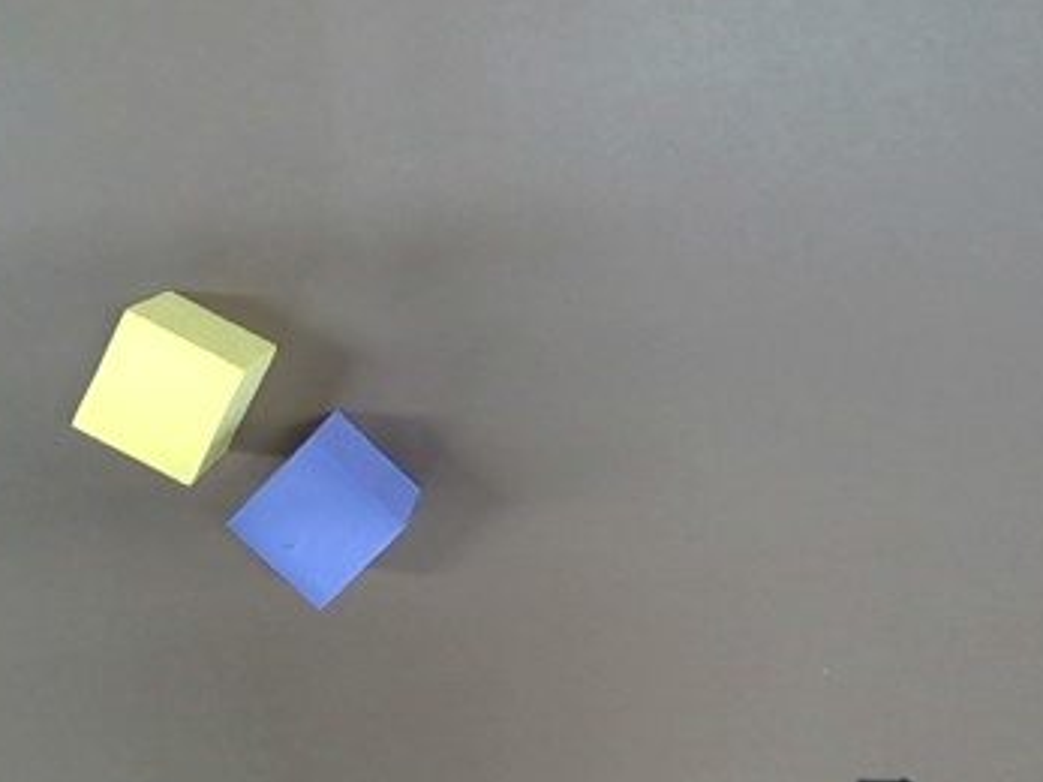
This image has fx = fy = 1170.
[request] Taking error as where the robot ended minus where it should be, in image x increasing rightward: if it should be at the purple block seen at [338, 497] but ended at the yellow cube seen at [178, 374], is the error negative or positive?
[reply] Negative.
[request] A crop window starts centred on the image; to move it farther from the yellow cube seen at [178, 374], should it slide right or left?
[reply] Right.
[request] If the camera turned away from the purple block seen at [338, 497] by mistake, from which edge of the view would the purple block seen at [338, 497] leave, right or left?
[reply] Left.
